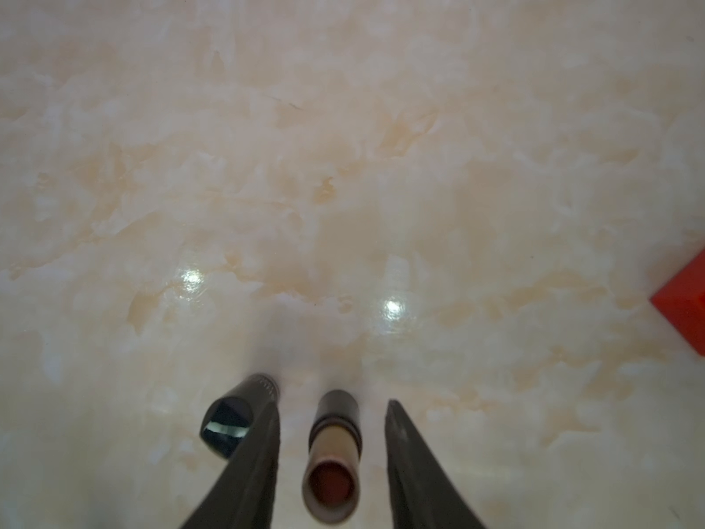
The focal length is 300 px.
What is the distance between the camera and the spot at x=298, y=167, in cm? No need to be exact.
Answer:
Roughly 16 cm
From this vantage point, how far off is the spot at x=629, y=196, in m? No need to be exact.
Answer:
Roughly 0.16 m
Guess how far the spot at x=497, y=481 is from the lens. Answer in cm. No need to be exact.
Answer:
Roughly 14 cm
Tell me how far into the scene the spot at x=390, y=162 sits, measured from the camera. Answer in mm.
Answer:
Roughly 159 mm
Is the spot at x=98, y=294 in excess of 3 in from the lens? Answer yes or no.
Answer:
Yes
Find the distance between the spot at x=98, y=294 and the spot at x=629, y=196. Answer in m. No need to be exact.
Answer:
Roughly 0.28 m
